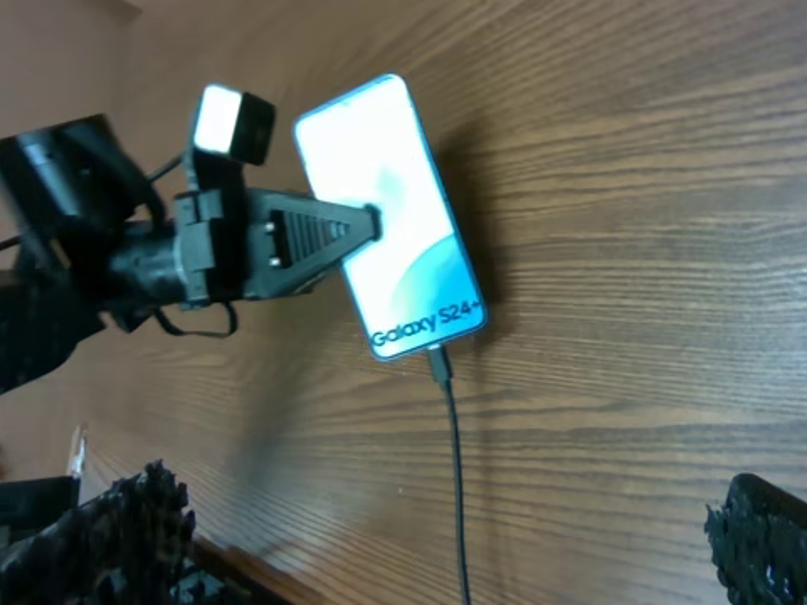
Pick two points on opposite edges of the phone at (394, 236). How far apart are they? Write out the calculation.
Physical span ~ 15.7 cm
Edges: (344, 95), (433, 345)
Apparent span = sqrt((433 - 344)**2 + (345 - 95)**2) = 265 px
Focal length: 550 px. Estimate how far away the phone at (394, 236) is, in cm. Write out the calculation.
Distance = focal length * physical span / apparent span = 550 * 15.7 / 265 = 32.6 cm
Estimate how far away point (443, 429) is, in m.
0.37
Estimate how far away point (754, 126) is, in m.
0.26
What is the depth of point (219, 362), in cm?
59.2
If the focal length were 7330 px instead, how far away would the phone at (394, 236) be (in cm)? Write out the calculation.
Distance = focal length * physical span / apparent span = 7330 * 15.7 / 265 = 434.3 cm
